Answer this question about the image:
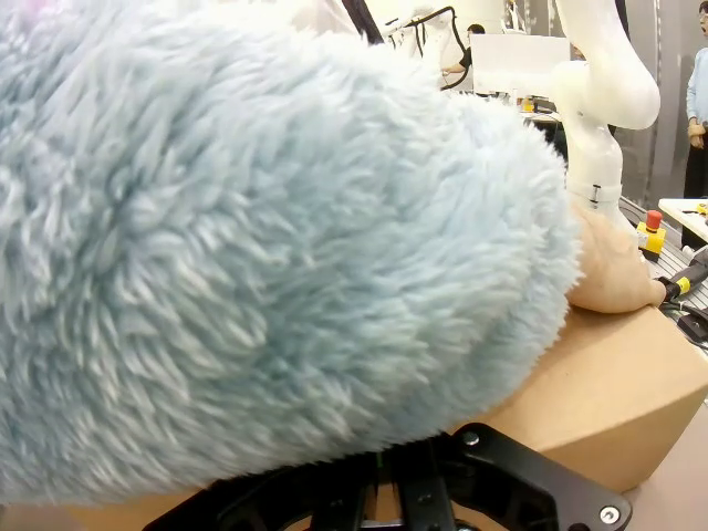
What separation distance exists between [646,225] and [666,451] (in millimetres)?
766

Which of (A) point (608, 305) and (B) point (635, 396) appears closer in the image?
(B) point (635, 396)

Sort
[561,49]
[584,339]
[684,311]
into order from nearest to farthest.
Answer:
[584,339] → [684,311] → [561,49]

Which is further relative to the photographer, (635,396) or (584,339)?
(584,339)

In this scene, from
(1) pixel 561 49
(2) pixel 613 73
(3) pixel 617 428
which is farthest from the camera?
(1) pixel 561 49

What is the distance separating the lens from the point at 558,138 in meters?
2.033

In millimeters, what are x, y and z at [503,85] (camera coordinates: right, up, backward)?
(875, 1067, -2026)

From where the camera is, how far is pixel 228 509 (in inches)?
3.05

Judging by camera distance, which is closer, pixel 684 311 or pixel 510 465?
pixel 510 465

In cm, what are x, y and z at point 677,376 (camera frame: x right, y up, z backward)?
(16.6, -5.4, -15.0)

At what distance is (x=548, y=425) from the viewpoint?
0.476ft

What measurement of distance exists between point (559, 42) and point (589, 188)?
1.751 metres

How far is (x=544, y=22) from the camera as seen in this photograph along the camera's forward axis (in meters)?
3.585

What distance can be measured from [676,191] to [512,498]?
12.482 ft

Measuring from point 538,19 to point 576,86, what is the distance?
14.546 feet

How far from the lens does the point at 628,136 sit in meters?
3.124

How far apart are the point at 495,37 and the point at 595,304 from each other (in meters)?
2.292

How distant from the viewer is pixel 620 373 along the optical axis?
0.161 meters

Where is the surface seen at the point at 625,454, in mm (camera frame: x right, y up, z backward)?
(140, -94, -155)

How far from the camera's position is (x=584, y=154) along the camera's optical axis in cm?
60.4

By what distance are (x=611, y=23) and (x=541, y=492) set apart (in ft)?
2.143

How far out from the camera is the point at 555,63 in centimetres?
183.7

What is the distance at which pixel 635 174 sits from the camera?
3.126 metres
